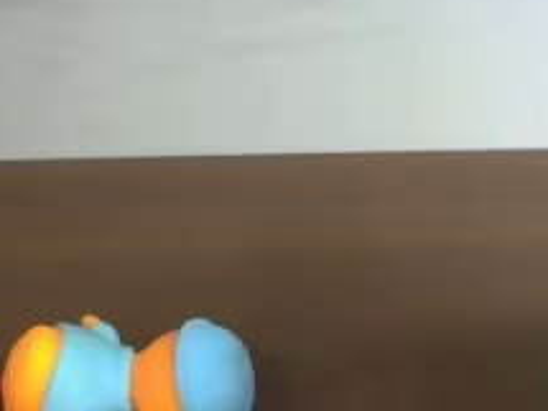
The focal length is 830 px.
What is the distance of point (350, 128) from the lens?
642 mm

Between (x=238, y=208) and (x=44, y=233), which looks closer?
(x=44, y=233)

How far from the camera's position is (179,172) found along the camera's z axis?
0.60 metres

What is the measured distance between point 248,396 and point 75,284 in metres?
0.16

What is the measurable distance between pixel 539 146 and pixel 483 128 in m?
0.05

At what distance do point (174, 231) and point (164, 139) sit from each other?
12.4 centimetres

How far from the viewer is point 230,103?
2.040 feet

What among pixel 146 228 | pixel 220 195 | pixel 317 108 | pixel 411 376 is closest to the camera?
pixel 411 376

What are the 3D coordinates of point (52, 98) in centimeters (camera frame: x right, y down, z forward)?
(-16.1, -7.7, 60.2)

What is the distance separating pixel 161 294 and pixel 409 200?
7.98 inches

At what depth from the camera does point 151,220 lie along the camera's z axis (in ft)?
1.76

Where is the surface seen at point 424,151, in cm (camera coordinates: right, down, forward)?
(11.6, -4.0, 65.4)

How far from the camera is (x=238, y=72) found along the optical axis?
612mm

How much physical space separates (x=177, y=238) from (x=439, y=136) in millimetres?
246

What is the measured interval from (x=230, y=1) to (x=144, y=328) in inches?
10.41

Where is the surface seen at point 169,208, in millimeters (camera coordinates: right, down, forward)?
(-70, 2, 553)

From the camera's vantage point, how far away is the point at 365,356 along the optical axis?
41.3 cm

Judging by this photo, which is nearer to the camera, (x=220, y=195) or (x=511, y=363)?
(x=511, y=363)

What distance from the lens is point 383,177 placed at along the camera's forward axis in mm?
607

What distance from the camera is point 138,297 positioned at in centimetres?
45.4

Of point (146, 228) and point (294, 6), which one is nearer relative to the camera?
point (146, 228)

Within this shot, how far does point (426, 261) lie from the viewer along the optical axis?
0.50m

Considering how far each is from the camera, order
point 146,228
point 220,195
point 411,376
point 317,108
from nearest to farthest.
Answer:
point 411,376 < point 146,228 < point 220,195 < point 317,108
